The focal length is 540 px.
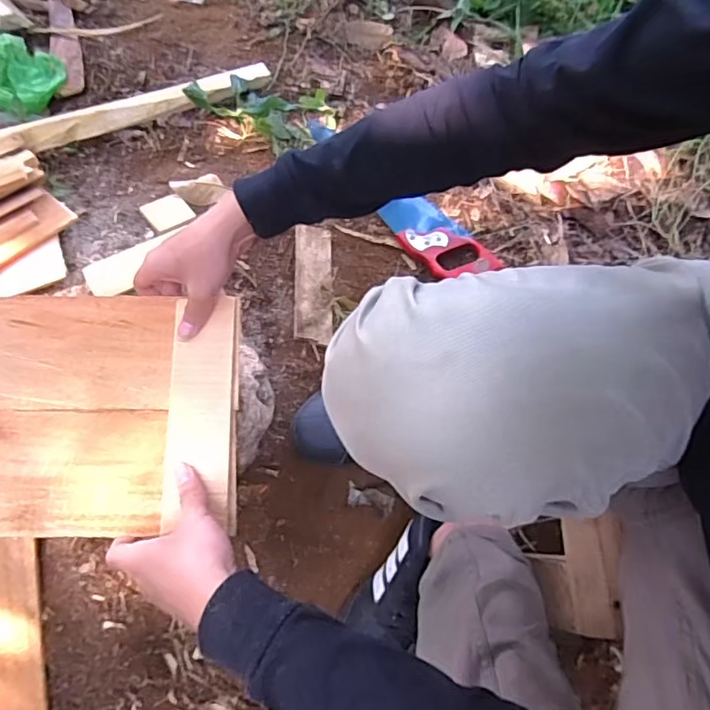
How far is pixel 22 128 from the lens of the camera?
0.72m

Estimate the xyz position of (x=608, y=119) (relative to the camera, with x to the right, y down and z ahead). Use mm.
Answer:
(163, -155, 348)

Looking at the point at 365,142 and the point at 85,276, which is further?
the point at 85,276

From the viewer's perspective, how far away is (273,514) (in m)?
0.64

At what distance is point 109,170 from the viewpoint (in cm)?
80.0

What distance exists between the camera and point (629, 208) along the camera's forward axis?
35.02 inches

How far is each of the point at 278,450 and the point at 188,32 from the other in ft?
2.90

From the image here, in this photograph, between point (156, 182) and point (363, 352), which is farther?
point (156, 182)

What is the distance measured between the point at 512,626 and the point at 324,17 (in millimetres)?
1090

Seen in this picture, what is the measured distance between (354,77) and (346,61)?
1.86 inches

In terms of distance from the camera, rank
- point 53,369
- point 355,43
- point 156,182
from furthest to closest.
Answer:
1. point 355,43
2. point 156,182
3. point 53,369

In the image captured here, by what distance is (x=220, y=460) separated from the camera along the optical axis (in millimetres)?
481

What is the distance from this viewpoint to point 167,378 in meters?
0.49

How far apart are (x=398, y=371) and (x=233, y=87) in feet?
2.72

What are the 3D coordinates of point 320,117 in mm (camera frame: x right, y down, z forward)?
(-63, -418, 895)

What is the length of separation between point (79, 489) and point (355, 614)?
309mm

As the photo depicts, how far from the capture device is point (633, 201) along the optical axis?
0.89m

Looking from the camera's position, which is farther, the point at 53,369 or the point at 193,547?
the point at 53,369

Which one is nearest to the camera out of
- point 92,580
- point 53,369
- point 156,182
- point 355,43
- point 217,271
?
point 217,271

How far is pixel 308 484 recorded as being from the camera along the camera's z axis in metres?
0.66

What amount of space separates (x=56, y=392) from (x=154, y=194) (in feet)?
1.26

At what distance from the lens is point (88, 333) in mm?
490

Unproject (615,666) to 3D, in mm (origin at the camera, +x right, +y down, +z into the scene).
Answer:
(287, 341, 688)
